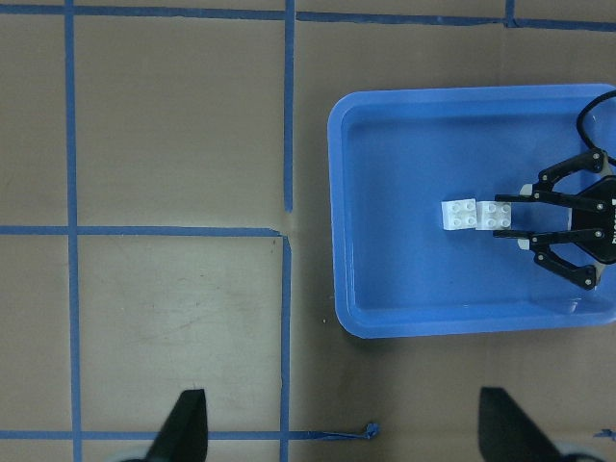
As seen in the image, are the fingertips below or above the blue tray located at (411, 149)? The fingertips appear below the blue tray located at (411, 149) in the image.
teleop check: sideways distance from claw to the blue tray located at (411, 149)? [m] Approximately 0.099m to the right.
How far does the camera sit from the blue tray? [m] 0.508m, roughly.
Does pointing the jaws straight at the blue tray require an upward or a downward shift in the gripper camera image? Shift up, then it points at the blue tray.
